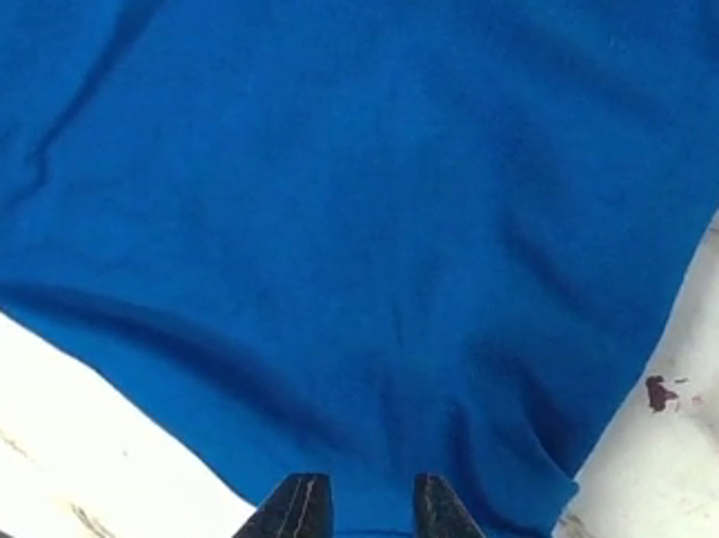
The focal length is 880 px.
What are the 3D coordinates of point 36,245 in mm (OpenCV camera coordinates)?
(-76, -5, 212)

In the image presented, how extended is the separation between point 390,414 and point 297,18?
3.15 inches

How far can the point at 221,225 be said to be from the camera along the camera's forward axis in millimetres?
192

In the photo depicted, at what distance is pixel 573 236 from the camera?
0.15 metres

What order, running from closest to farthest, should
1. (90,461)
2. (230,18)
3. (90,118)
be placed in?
1. (230,18)
2. (90,118)
3. (90,461)

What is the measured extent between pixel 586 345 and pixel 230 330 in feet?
0.27

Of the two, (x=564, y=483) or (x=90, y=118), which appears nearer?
(x=564, y=483)

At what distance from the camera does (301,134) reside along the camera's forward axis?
17.7cm

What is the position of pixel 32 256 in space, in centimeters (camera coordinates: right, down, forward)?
(-7.8, -0.2, 21.4)

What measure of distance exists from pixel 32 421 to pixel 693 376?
0.668 ft

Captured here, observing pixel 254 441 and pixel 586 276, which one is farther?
pixel 254 441

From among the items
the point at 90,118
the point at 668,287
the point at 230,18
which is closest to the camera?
the point at 668,287

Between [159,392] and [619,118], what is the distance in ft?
0.40

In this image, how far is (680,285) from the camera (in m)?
0.15

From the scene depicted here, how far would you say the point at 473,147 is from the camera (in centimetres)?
16.0

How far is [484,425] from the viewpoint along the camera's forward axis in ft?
0.56

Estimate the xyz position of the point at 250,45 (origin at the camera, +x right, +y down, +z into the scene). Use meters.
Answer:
(-0.021, -0.042, 0.175)

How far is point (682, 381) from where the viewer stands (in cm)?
16.1

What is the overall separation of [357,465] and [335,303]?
0.04 metres

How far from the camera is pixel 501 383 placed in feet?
0.55

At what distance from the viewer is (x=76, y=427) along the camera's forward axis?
0.26 metres
